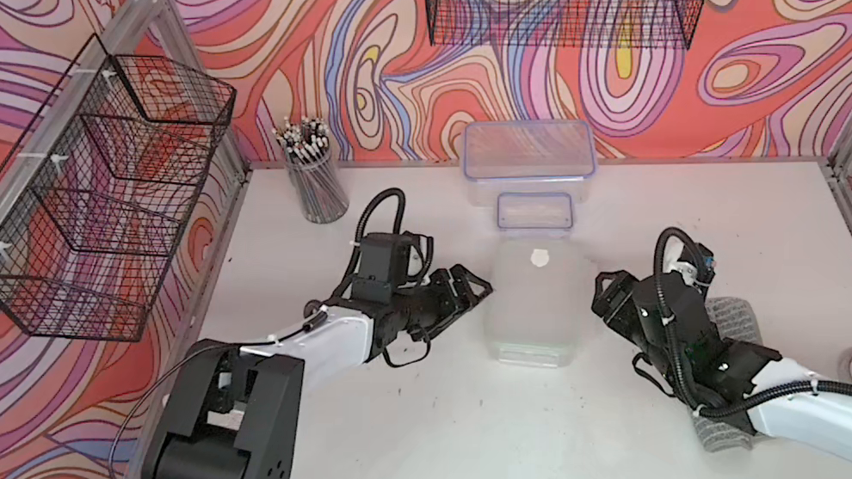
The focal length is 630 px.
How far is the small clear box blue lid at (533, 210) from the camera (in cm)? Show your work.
Opposite edges: (494, 210), (572, 210)
True size: about 14.0 cm
Apparent size = 572 - 494 = 78 px
Distance from the camera = focal length * true size / apparent size = 630 * 14.0 / 78 = 113.1 cm
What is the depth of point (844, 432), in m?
0.52
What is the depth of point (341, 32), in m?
1.05
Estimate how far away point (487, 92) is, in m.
1.15
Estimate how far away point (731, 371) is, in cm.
62.2
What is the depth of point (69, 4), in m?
0.80
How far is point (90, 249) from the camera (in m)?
0.77
